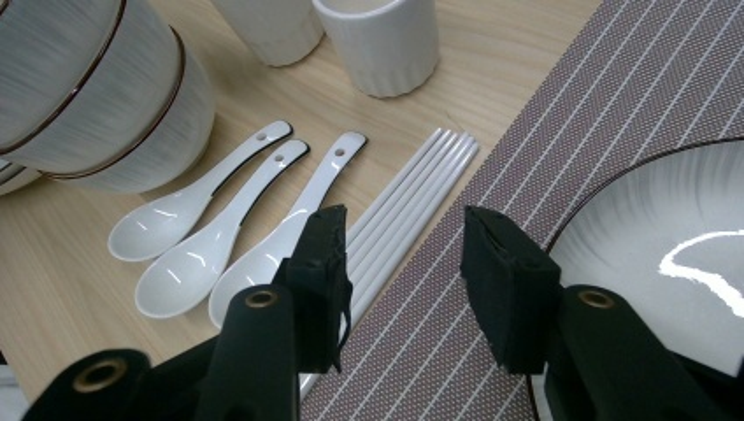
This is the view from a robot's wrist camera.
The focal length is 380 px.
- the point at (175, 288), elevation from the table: 1.6 cm
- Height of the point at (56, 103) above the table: 10.1 cm
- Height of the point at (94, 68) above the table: 10.0 cm
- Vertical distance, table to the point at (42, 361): 0.0 cm
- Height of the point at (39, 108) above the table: 10.4 cm
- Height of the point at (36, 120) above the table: 10.0 cm
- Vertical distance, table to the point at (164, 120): 6.0 cm
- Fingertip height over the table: 9.4 cm
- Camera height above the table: 19.9 cm
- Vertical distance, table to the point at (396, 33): 5.3 cm
